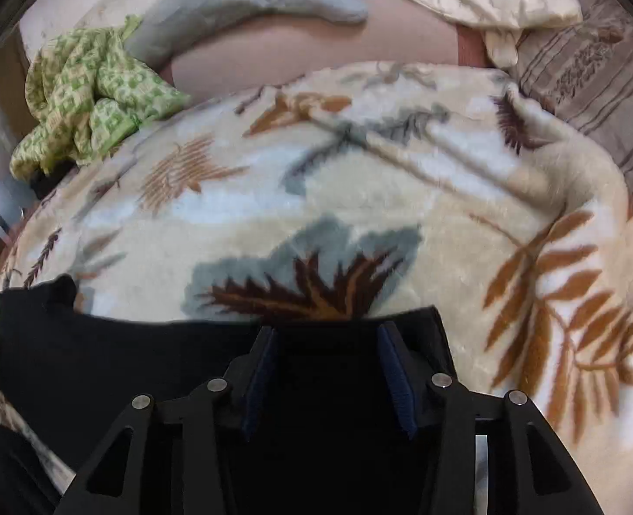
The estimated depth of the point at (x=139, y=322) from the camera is 14.8 centimeters.
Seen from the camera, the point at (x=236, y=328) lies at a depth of 12.8 centimeters.
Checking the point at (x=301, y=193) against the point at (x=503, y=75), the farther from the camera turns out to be the point at (x=503, y=75).
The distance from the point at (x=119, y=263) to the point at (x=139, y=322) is 8.3 centimeters.
